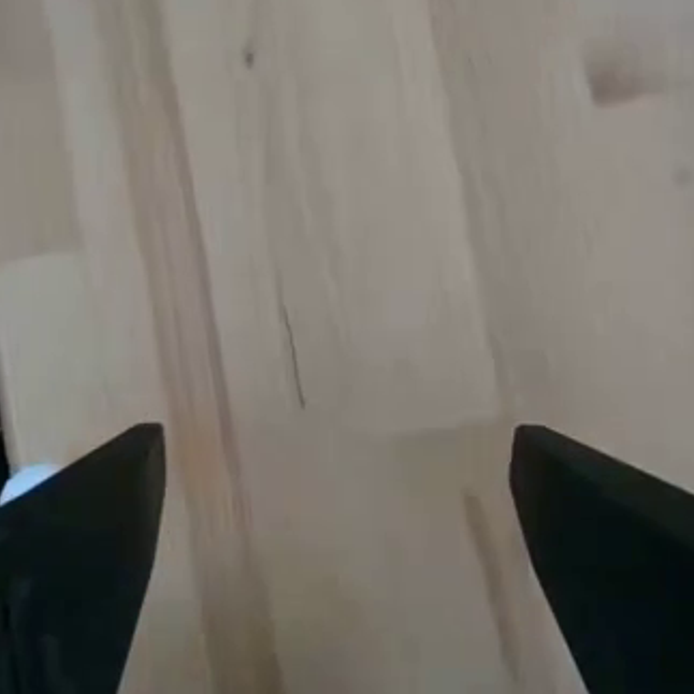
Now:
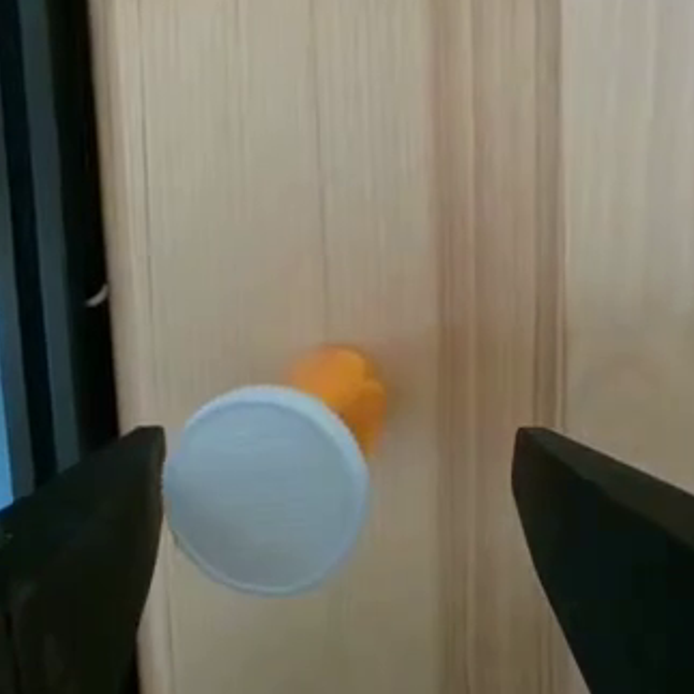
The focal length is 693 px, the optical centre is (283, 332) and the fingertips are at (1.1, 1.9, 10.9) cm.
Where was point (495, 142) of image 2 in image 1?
[185, 330]
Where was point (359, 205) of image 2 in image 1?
[123, 368]
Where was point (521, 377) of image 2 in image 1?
[215, 445]
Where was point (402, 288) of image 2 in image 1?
[151, 407]
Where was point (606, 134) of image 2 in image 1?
[237, 322]
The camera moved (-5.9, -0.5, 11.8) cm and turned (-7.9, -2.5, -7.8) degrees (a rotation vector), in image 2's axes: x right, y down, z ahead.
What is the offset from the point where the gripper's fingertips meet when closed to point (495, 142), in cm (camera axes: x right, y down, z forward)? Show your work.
Same point in image 1: (185, 330)
Lens distortion: small
Corrected for the turn = (185, 330) rotated by (7.9, 2.5, 7.8) degrees = (222, 223)
Parallax in x = 222 - 495 = -273 px
Pixels from centre = 222 - 283 = -61 px
Depth = (focal length * move right - pixels from centre * move ahead) / parallax = (693 * (-5.9) - (-61) * 11.8) / (-273) = (-4088.7 - (-719.8)) / (-273) = -3368.9 / (-273) = 12.3 cm
Right of the camera = (x - centre x) * depth / focal length = (495 - 283) * 12.3 / 693 = 3.8 cm
Down from the camera = (y - centre y) * depth / focal length = (142 - 332) * 12.3 / 693 = -3.4 cm
From the fingertips = (right, down, depth) - fingertips = (3.8, -3.4, 12.3) - (1.1, 1.9, 10.9) = (2.7, -5.3, 1.4) cm
Would the fingertips close on that exact spot? no
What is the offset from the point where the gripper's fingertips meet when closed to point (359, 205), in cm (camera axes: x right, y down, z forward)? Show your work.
Same point in image 1: (123, 368)
Lens distortion: small
Corrected for the turn = (123, 368) rotated by (7.9, 2.5, 7.8) degrees = (157, 253)
Parallax in x = 157 - 359 = -202 px
Pixels from centre = 157 - 283 = -126 px
Depth = (focal length * move right - pixels from centre * move ahead) / parallax = (693 * (-5.9) - (-126) * 11.8) / (-202) = (-4088.7 - (-1486.8)) / (-202) = -2601.9 / (-202) = 12.9 cm
Right of the camera = (x - centre x) * depth / focal length = (359 - 283) * 12.9 / 693 = 1.4 cm
Down from the camera = (y - centre y) * depth / focal length = (205 - 332) * 12.9 / 693 = -2.4 cm
From the fingertips = (right, down, depth) - fingertips = (1.4, -2.4, 12.9) - (1.1, 1.9, 10.9) = (0.3, -4.3, 2.0) cm
Would the fingertips close on that exact spot? no
